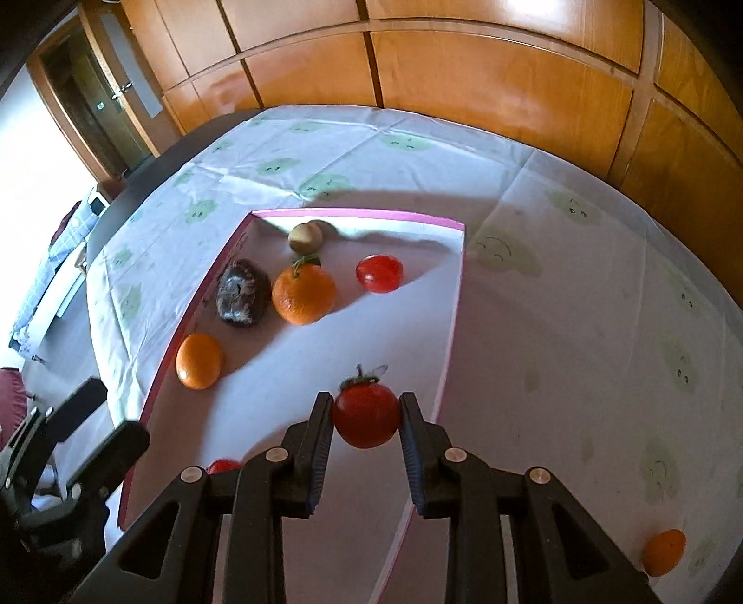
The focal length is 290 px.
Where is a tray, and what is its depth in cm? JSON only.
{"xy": [339, 554], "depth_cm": 12.6}
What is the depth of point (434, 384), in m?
0.17
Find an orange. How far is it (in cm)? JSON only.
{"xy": [199, 353], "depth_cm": 17.3}
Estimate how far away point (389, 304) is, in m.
0.19
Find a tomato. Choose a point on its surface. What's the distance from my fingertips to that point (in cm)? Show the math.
Where the fingertips would meet: pixel (367, 402), depth: about 12.9 cm
Tomato: pixel (380, 273), depth: about 18.4 cm
Ahead = object depth - fingertip depth = 18.4 - 12.9 = 5.5 cm
Right of the fingertips: about 0.9 cm
Down from the fingertips: about -6.9 cm
Distance = sqrt(ahead^2 + right^2 + down^2) = sqrt(5.5^2 + 0.9^2 + (-6.9)^2) = 8.9 cm
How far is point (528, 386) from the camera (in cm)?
15.8
